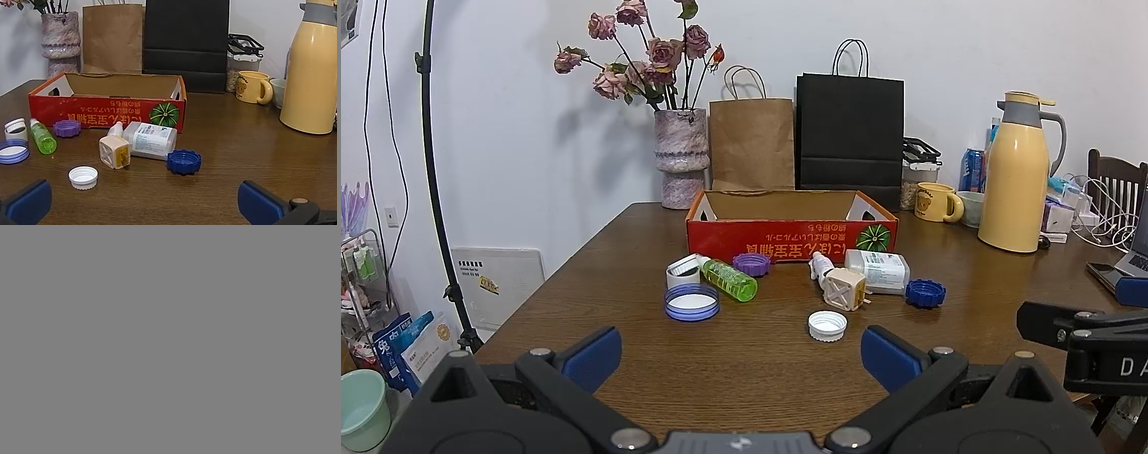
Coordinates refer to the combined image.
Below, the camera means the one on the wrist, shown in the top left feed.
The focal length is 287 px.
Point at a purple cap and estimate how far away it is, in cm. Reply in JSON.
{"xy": [67, 129], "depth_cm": 53.2}
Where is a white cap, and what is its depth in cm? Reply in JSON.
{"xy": [83, 177], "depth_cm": 38.9}
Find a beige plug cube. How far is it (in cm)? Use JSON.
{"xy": [115, 151], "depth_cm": 42.8}
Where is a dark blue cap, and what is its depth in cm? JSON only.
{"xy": [184, 161], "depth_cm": 43.8}
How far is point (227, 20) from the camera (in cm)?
79.3
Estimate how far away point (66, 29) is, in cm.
84.8
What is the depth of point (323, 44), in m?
0.515
